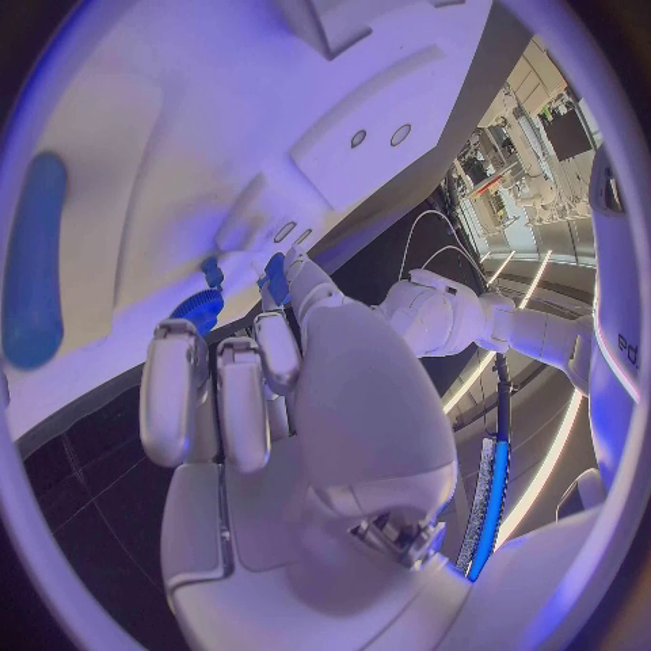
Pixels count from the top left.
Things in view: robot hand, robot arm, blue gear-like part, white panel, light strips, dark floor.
Estimate the camera's range to the surface at [267, 242]. ~0.162 meters
Roughly how far is the surface at [429, 140] from the gear at [201, 309] in the actual scene? ~0.291 meters
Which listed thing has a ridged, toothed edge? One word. Gear
Order the surface at [206, 217] and the surface at [429, 140] by distance to the camera: which is closest? the surface at [206, 217]
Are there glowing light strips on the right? Yes, several.
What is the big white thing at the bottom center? A robot hand
The gear at [201, 309] vs the surface at [233, 174]: is the first one farther from the camera? (Y/N) Y
